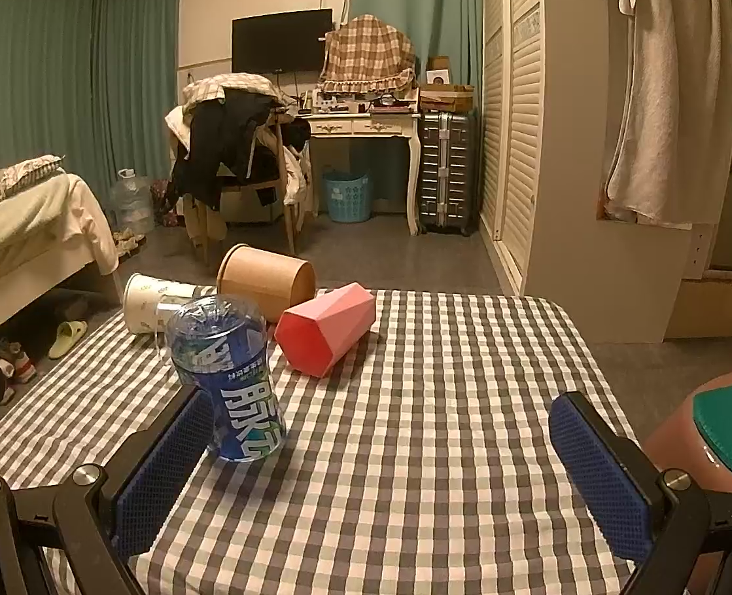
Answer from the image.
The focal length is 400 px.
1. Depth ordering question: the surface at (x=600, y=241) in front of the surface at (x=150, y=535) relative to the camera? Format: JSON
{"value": false}
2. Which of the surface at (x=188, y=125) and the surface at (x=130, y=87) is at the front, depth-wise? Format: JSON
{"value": "surface at (x=188, y=125)"}
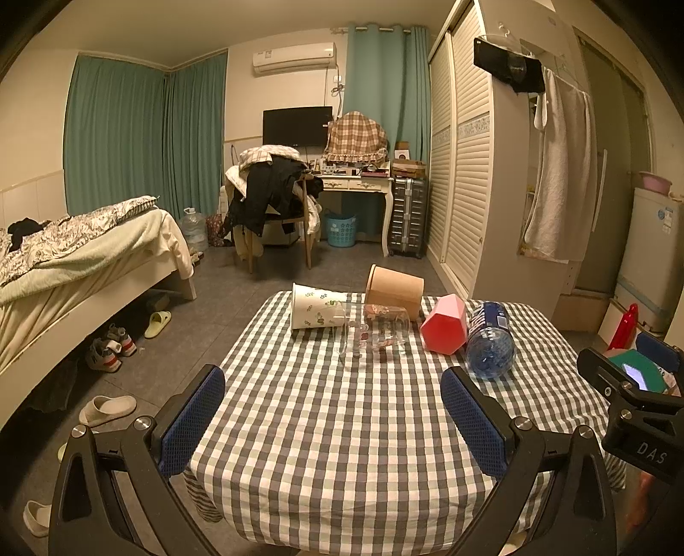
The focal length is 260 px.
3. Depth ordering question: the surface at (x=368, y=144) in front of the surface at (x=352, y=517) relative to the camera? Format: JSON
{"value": false}
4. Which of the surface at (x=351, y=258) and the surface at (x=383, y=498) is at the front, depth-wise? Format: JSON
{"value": "surface at (x=383, y=498)"}
